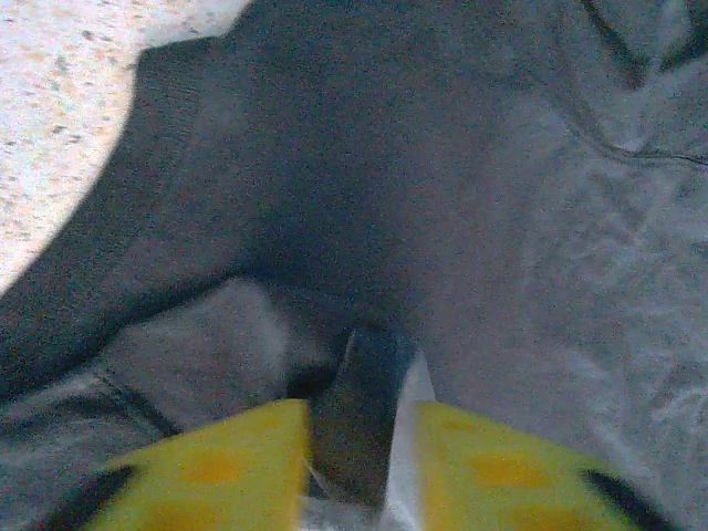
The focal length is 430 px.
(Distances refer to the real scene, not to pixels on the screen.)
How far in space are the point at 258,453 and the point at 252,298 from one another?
0.142 m

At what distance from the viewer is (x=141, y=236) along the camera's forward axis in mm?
187

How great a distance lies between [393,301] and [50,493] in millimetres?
180

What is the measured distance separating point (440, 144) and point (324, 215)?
0.239 ft

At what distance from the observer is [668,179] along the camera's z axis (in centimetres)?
27.9

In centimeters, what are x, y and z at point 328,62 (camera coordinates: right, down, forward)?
(-1.2, -9.5, 20.1)

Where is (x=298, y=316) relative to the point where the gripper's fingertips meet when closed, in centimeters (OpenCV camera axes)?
(-2.8, -0.9, 11.7)

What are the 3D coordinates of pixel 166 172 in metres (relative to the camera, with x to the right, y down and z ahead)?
(-0.082, -0.040, 0.186)

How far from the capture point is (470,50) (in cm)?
22.3

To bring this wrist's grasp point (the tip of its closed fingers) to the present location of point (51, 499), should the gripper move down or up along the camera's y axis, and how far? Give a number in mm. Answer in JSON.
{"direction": "down", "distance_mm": 70}

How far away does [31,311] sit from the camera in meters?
0.177

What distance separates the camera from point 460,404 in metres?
0.251

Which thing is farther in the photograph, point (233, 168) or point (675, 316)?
point (675, 316)

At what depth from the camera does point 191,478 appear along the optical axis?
6.6 centimetres

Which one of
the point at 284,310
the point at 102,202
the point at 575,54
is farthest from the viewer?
the point at 575,54

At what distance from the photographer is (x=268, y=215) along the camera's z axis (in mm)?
202

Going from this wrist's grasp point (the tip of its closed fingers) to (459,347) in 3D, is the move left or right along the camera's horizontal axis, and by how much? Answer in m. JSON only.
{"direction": "right", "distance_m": 0.059}

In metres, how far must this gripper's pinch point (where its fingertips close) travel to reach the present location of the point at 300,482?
0.017

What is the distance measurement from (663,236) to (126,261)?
32.1 cm

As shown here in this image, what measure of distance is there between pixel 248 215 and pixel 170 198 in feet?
0.111

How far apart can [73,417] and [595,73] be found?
0.326 metres

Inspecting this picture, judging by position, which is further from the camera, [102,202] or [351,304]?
[351,304]

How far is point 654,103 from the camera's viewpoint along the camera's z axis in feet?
0.875

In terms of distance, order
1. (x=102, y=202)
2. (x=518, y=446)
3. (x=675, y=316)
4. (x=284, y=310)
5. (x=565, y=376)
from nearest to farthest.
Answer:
(x=518, y=446)
(x=102, y=202)
(x=284, y=310)
(x=565, y=376)
(x=675, y=316)

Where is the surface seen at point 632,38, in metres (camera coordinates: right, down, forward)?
(0.166, -0.136, 0.255)

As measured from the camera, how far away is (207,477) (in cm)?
6.8
